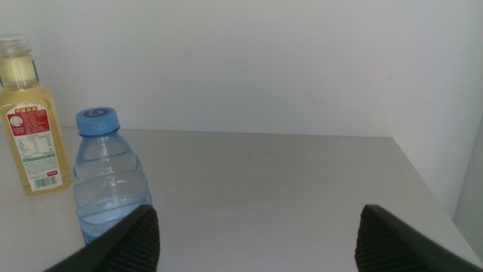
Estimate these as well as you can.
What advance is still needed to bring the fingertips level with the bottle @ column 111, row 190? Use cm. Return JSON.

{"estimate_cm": 15.9}

